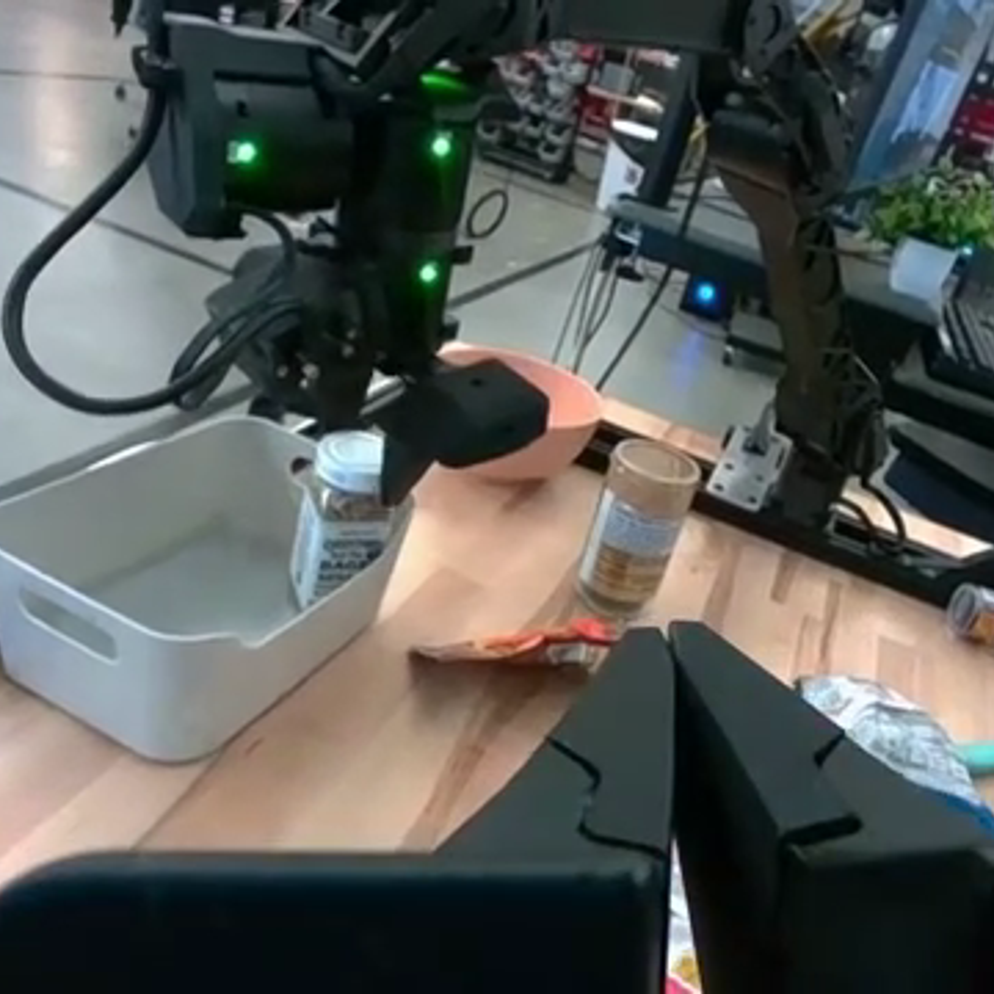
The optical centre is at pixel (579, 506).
1. Work out the vector from the gripper's fingertips to the small jar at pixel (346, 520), giving x, y, z in centimeters along the camera axes x right, y down, z forward.
-13.8, -1.1, 38.3
